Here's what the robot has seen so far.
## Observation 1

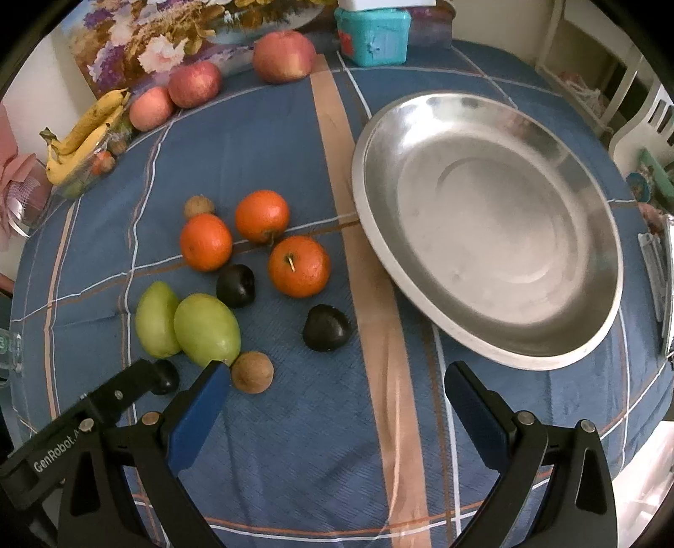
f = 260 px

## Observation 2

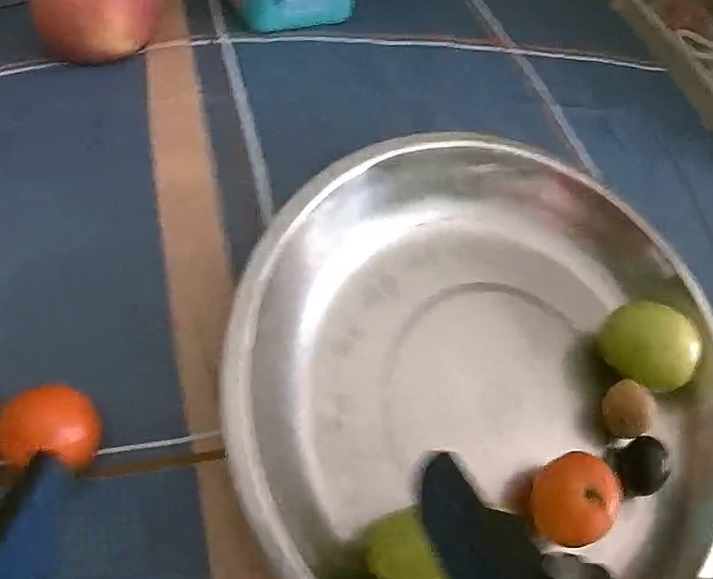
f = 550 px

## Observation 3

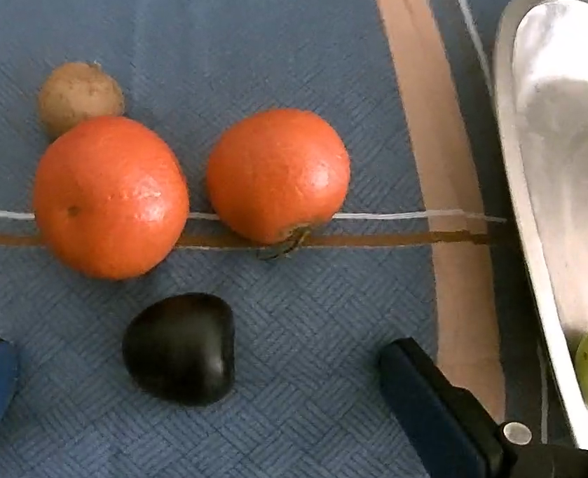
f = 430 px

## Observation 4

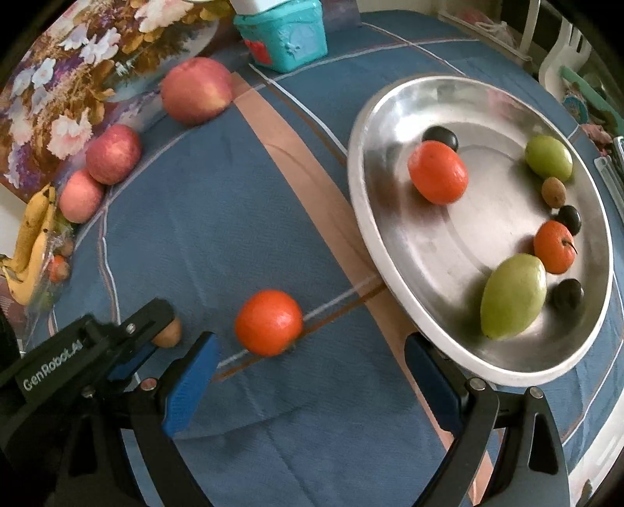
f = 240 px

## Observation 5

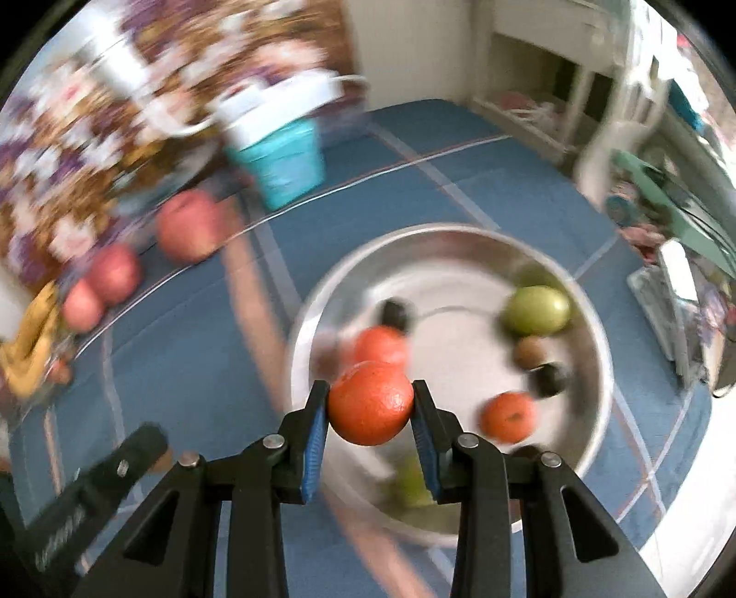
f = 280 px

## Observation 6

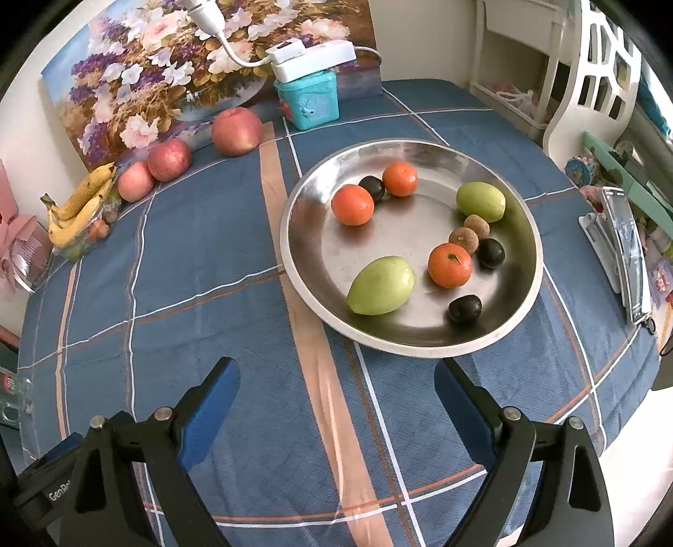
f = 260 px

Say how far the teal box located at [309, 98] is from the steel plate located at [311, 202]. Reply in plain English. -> ~19.3 cm
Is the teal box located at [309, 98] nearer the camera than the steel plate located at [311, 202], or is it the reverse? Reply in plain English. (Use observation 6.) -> Should be the steel plate.
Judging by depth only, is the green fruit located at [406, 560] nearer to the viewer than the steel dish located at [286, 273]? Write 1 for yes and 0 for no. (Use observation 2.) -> 1
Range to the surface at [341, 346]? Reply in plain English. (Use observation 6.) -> It's 19.5 cm away.
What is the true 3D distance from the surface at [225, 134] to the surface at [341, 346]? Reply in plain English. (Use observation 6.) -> approx 31.6 cm
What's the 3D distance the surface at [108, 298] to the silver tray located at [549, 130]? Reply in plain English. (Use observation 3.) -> Somewhere around 18.2 cm.
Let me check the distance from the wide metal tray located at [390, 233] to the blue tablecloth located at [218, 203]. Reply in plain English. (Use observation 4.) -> Best guess: 12.1 cm.
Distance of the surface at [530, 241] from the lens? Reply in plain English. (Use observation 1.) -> The surface at [530, 241] sits about 15.6 cm away.
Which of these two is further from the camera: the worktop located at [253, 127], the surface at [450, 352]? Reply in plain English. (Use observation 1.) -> The worktop located at [253, 127] is the more distant one.
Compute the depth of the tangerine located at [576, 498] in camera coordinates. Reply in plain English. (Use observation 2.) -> The tangerine located at [576, 498] sits about 18.1 cm away.
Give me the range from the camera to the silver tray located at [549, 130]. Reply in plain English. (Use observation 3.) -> 16.1 cm, roughly.
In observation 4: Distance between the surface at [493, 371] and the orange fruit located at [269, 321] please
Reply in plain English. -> The distance is about 11.5 cm.
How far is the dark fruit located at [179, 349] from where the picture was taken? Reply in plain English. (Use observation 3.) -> Estimated at 9.1 cm.
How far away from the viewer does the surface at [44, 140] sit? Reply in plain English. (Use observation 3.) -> Estimated at 11.5 cm.
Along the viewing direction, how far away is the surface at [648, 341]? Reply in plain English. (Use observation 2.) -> Roughly 21.9 cm from the viewpoint.
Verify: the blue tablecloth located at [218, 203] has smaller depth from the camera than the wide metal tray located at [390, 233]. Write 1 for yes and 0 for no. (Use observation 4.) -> 0
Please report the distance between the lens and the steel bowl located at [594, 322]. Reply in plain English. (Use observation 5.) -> It's roughly 16.9 cm from the lens.
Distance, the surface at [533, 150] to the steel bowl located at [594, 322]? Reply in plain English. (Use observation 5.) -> roughly 30.3 cm
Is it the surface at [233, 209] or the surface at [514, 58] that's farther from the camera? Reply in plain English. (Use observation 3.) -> My answer is the surface at [514, 58].
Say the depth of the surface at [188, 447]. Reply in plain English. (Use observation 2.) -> It's roughly 18.4 cm from the lens.
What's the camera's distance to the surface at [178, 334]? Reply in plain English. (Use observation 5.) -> Estimated at 22.9 cm.
